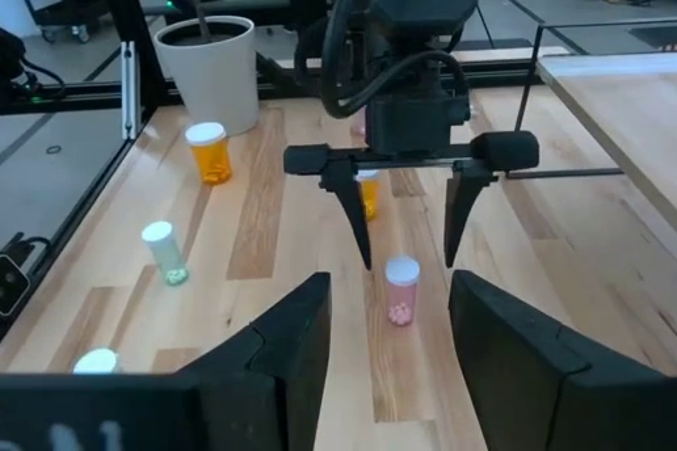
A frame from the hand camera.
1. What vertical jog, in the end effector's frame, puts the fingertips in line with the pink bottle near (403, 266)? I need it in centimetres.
9.7 centimetres down.
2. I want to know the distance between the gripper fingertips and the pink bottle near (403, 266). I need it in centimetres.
22.7 centimetres.
